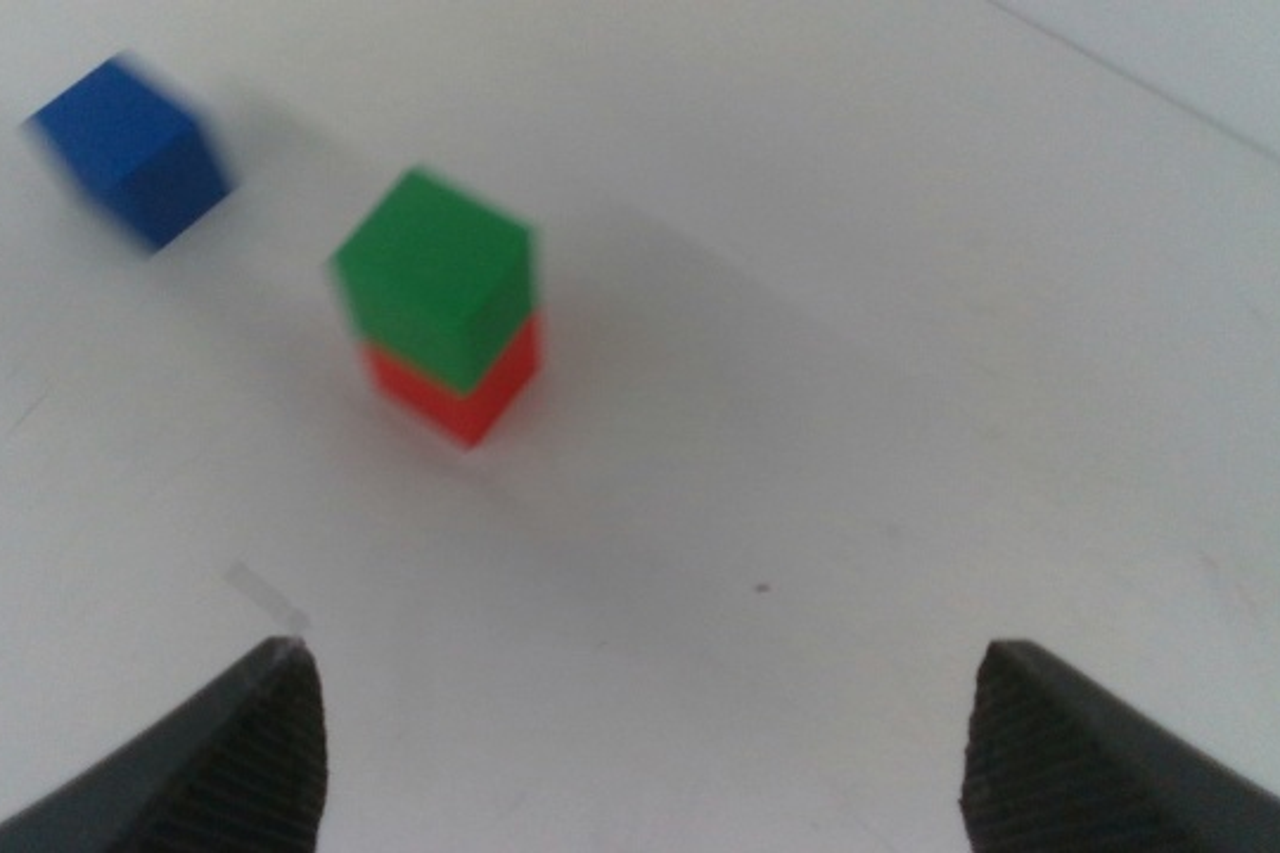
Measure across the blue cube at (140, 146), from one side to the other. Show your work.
Actual size ~ 5.4 cm
Edge pixels: (83, 193), (186, 109)
Apparent size = sqrt((186 - 83)**2 + (193 - 109)**2) = 133 px
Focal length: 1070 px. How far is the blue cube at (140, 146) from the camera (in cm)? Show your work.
Depth = focal length * actual size / apparent size = 1070 * 5.4 / 133 = 43.4 cm
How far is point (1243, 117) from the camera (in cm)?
51.4
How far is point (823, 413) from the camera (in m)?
0.457
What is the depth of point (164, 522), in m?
0.426
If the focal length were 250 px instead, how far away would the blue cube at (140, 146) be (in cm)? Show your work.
Depth = focal length * actual size / apparent size = 250 * 5.4 / 133 = 10.2 cm
